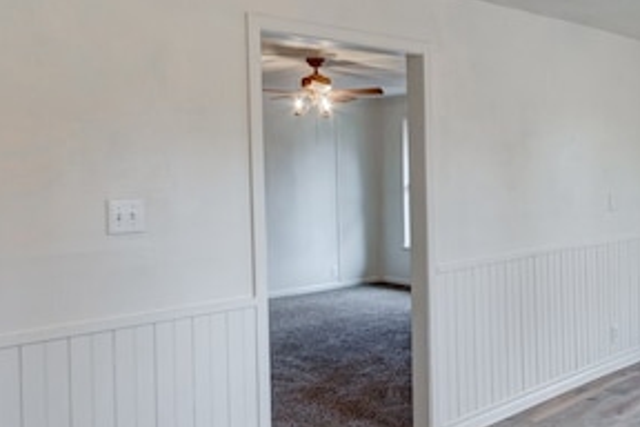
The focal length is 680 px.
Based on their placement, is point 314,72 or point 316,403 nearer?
point 316,403

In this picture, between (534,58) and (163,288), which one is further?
(534,58)

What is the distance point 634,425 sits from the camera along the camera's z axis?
11.6ft

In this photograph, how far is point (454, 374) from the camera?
11.9ft

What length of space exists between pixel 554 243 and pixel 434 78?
142cm

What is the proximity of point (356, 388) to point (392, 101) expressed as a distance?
496cm

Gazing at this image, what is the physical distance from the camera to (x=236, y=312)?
294 centimetres

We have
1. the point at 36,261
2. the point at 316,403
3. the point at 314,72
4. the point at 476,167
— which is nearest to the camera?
the point at 36,261

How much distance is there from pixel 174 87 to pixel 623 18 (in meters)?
2.84

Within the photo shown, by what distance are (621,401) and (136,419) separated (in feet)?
9.08

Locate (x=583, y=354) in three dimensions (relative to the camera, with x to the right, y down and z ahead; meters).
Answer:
(1.76, 0.96, 4.32)

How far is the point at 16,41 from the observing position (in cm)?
246

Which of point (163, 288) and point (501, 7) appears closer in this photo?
point (163, 288)

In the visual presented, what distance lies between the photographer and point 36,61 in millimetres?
2490

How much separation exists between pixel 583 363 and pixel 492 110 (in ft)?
6.13

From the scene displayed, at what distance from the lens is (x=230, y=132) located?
2.88 m

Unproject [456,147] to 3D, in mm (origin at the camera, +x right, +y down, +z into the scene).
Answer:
(748, -356, 3597)

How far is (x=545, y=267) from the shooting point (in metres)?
4.07

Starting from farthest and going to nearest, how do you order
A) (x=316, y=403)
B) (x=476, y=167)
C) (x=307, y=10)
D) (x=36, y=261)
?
(x=316, y=403) → (x=476, y=167) → (x=307, y=10) → (x=36, y=261)

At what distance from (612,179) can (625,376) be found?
1374 millimetres

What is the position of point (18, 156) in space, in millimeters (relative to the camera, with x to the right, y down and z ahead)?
(-937, -191, 2470)

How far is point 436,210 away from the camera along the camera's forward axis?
3.52 m

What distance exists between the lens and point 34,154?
2493 mm
